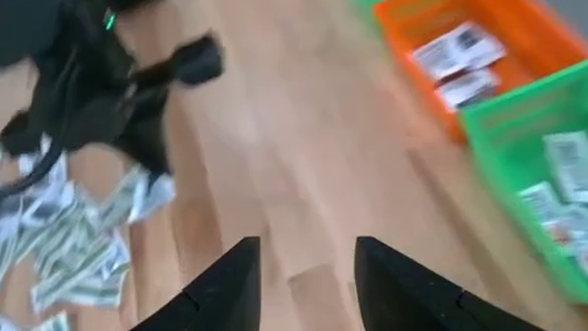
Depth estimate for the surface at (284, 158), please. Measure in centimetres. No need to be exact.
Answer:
41 centimetres
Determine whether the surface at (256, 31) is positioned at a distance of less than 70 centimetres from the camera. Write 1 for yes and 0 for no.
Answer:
1
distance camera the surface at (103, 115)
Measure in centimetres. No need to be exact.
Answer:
26 centimetres
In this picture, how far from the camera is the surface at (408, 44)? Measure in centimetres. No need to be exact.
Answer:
43 centimetres
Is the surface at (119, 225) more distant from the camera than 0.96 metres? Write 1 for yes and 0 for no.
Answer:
0
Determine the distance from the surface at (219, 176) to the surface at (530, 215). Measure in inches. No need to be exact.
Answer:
10 inches
